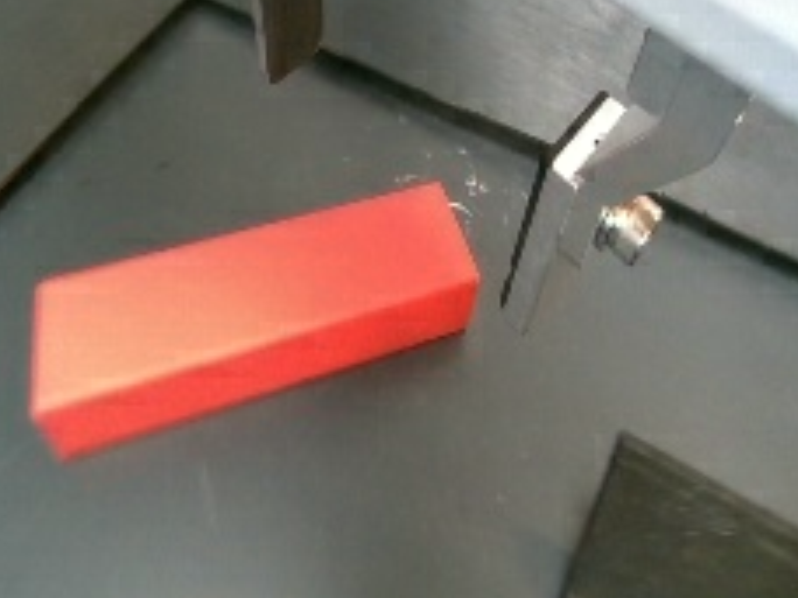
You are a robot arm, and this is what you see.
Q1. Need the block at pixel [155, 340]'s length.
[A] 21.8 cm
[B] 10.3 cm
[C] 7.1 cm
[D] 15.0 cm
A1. D

